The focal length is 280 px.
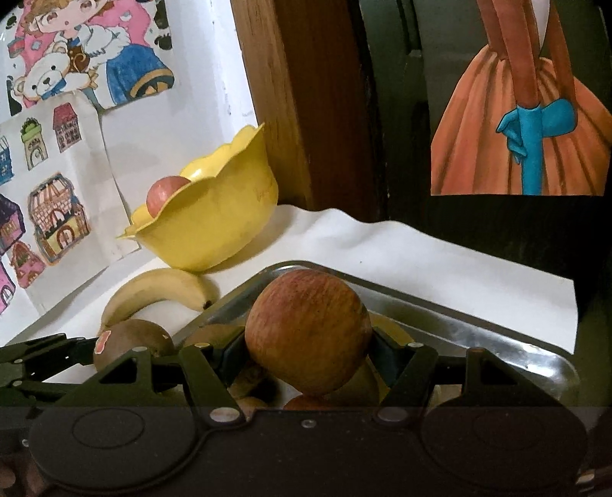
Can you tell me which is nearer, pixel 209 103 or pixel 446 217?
pixel 209 103

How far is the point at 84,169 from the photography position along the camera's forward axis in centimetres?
27.5

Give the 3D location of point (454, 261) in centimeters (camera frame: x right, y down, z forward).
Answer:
(14.5, -0.3, 25.8)

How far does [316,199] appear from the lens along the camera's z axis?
44.1 cm

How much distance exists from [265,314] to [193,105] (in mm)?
410

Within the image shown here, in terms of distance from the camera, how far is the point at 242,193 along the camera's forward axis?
26.3cm

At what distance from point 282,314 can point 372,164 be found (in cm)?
51.6

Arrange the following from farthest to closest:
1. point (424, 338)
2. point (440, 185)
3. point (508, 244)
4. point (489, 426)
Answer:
point (508, 244)
point (440, 185)
point (424, 338)
point (489, 426)

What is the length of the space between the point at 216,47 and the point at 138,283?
0.39m

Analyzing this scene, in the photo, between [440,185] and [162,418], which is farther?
[440,185]

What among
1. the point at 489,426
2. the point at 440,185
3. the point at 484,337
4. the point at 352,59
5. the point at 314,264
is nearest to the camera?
the point at 489,426

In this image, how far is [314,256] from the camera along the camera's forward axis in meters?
0.31

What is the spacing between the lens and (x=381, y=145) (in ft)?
1.76

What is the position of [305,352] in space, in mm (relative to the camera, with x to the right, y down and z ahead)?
(-1, 33, 104)

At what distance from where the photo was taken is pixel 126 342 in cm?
14.4

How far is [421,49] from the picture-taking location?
1.321 feet

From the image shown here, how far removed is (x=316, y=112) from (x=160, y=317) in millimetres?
352

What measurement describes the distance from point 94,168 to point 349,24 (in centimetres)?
48.9

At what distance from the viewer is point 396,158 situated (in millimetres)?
547

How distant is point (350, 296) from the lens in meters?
0.12

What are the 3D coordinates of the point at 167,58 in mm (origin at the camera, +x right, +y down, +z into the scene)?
(-213, -309, 308)

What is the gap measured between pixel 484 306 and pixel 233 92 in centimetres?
45.8

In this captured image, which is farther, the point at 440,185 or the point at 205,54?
the point at 440,185
